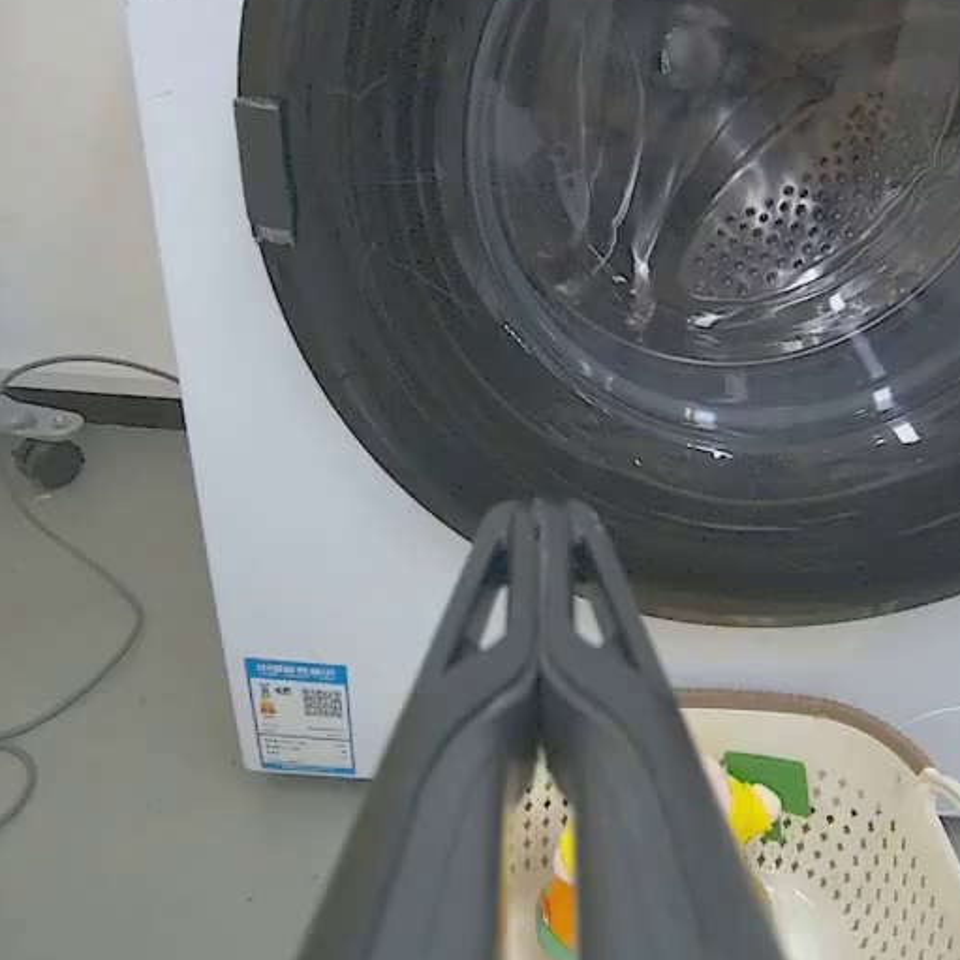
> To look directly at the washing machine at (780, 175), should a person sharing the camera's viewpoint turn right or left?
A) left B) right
B)
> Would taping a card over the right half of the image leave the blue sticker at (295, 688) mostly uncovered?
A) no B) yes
B)
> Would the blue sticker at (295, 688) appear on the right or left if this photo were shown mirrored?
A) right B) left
A)
